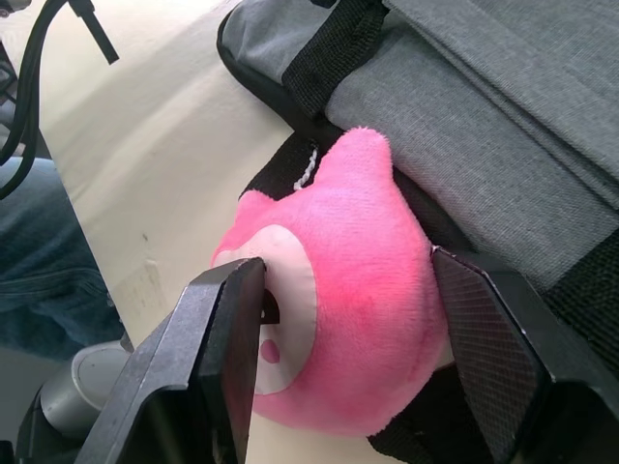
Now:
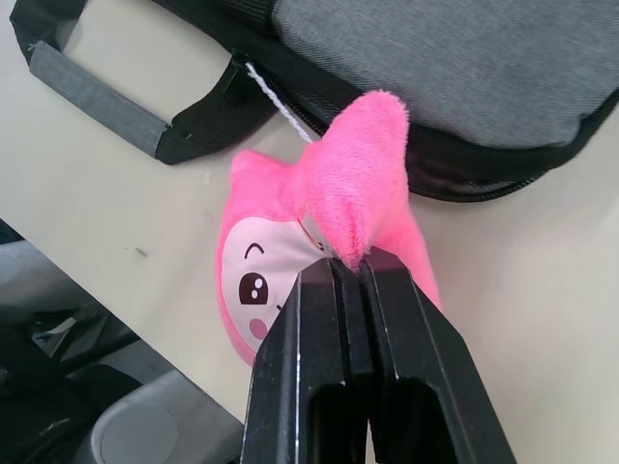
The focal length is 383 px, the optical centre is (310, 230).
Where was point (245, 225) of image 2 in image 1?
moved
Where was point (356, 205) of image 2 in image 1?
moved
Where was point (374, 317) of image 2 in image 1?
on the gripper
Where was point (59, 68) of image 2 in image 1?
hidden
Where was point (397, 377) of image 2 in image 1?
on the gripper
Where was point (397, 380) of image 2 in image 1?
on the gripper
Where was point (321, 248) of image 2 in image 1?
moved
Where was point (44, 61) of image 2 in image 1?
hidden
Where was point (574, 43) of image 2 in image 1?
out of view
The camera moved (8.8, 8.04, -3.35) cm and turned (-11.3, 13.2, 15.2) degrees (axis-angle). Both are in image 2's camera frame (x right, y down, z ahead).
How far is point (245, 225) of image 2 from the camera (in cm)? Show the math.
Same point in image 1: it moved, so can't triangulate
Depth by eye ~ 13.1 cm
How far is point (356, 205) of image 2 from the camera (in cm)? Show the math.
Same point in image 1: it moved, so can't triangulate
Depth by eye ~ 8.6 cm
